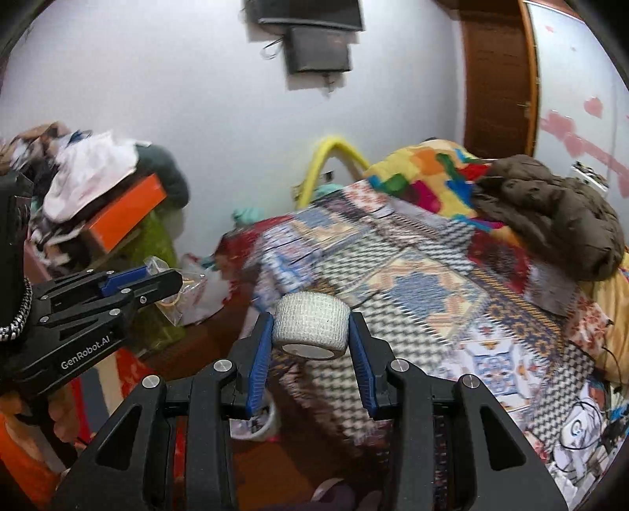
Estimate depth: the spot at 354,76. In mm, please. ~1212 millimetres.
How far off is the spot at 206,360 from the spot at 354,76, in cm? ~178.7 centimetres.
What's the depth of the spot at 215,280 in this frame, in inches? ~41.1 inches.
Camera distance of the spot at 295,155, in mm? ~1309 millimetres.
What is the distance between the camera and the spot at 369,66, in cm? ~121.7 centimetres.
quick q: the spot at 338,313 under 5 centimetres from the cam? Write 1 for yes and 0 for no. 0
